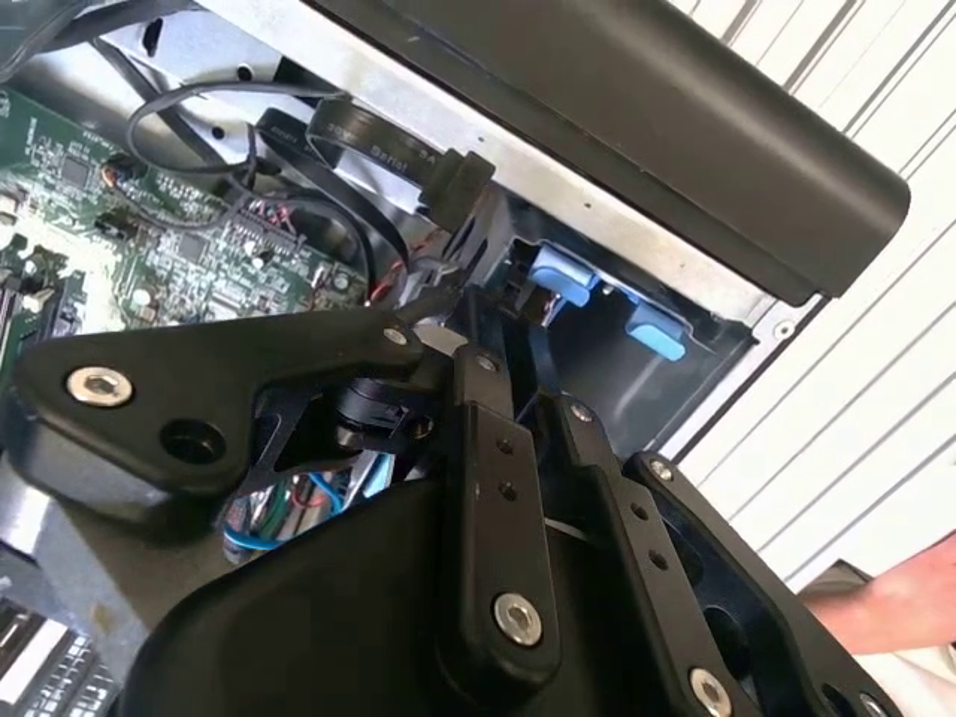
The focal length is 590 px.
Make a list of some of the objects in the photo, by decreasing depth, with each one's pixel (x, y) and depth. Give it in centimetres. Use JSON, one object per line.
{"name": "green circuit board", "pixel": [66, 235], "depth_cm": 29.1}
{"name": "black cable", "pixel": [230, 211], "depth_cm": 27.7}
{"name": "black cable", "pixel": [314, 202], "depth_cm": 27.5}
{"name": "black cable", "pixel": [115, 57], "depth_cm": 25.5}
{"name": "black cable", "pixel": [171, 99], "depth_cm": 18.6}
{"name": "blue plastic clip", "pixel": [653, 327], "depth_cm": 15.6}
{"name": "blue plastic clip", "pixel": [553, 271], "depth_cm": 15.0}
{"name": "black ribbon cable", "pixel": [336, 121], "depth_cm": 10.5}

